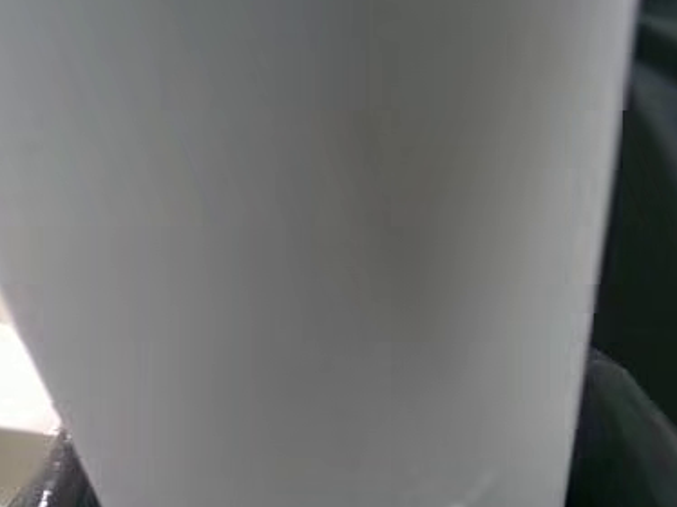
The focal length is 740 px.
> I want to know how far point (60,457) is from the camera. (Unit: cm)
6.5
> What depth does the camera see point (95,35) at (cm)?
4.1
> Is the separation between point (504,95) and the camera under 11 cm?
yep
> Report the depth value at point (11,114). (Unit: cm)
4.5
